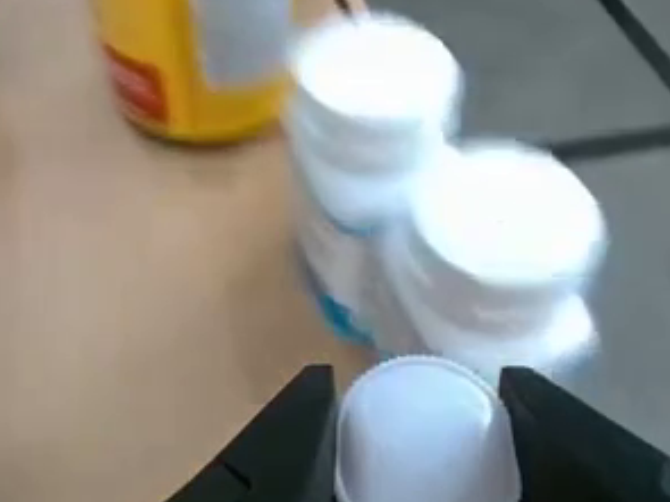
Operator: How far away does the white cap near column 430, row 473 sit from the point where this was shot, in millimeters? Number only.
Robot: 93
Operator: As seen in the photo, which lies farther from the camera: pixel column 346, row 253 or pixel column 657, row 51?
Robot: pixel column 657, row 51
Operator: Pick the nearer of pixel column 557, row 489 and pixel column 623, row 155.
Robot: pixel column 557, row 489
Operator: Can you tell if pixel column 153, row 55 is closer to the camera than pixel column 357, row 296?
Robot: nope
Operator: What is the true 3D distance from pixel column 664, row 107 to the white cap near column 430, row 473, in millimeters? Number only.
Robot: 1886
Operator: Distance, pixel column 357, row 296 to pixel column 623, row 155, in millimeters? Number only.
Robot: 1585
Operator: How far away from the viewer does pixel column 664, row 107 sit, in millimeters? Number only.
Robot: 1767
